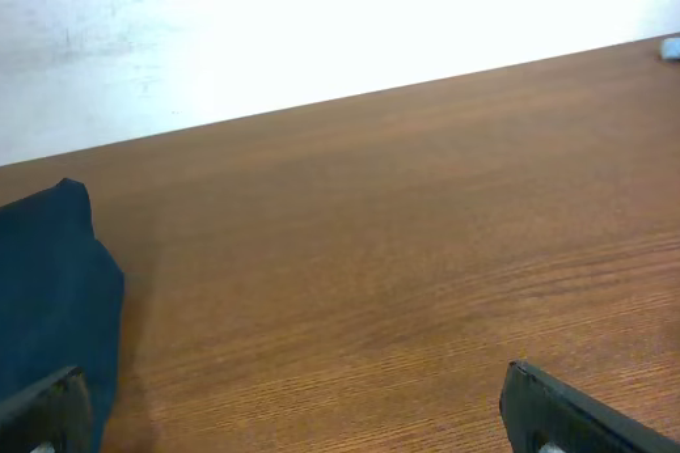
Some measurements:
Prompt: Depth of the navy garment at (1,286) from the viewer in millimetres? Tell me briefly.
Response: Approximately 293 mm.

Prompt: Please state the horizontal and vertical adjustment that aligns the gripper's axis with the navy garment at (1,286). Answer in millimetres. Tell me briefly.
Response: Go 206 mm left and 88 mm down.

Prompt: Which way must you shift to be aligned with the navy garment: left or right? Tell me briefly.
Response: It's left for the navy garment.

